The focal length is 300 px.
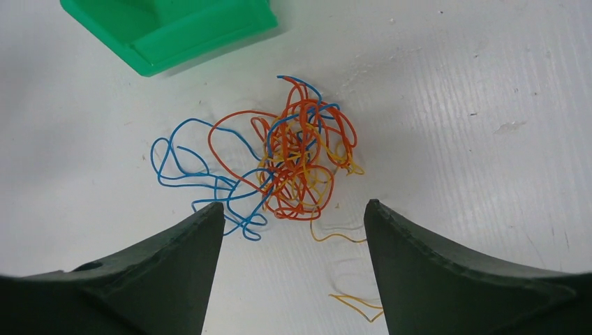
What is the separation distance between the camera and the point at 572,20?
17.9cm

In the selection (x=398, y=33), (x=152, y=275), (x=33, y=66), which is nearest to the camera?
(x=152, y=275)

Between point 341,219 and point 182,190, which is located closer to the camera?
point 341,219

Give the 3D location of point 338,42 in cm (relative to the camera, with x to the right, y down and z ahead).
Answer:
(3.0, -9.3, 22.0)

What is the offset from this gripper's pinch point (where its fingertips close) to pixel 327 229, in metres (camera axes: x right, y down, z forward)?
(0.027, 0.032, 0.103)

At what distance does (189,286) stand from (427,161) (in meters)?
0.182

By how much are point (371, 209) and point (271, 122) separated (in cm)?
13.5

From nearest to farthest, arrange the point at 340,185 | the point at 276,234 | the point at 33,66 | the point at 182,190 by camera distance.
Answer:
the point at 340,185
the point at 276,234
the point at 182,190
the point at 33,66

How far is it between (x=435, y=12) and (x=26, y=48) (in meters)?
0.391

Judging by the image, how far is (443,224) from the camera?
0.224 m

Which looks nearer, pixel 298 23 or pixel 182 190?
pixel 298 23

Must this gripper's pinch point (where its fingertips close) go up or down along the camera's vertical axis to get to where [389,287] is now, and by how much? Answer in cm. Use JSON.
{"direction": "down", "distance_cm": 2.6}

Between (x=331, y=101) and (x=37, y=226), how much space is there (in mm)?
388

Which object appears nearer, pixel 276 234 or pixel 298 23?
pixel 298 23

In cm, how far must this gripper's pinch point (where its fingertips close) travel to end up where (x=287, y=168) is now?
7.1

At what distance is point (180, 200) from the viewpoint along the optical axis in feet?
0.956

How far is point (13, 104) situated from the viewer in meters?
0.333

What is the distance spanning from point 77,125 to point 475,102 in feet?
1.205

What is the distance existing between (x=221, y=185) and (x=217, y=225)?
0.142 m

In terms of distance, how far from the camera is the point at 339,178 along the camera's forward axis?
240 millimetres

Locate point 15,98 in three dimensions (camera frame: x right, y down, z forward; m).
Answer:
(-0.311, -0.079, 0.331)

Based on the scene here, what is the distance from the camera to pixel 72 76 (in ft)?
0.988

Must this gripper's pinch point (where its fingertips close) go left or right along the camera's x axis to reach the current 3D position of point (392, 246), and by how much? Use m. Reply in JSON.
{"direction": "right", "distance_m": 0.035}

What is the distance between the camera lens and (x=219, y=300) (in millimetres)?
302

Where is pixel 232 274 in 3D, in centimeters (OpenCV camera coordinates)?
(-6.2, 10.1, 29.1)

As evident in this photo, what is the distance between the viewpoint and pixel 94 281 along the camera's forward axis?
0.181ft

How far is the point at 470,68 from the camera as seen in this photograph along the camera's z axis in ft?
0.652
